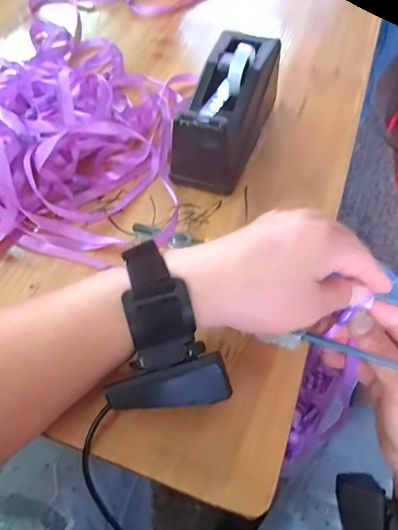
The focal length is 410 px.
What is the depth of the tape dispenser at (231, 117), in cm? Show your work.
Endpoints: (261, 37), (191, 187)
Real span ≈ 15.1 cm
Span in pixels = sqrt((261 - 191)^2 + (187 - 37)^2) = 166 px
Depth = focal length * real span / span in pixels = 410 * 15.1 / 166 = 37.3 cm
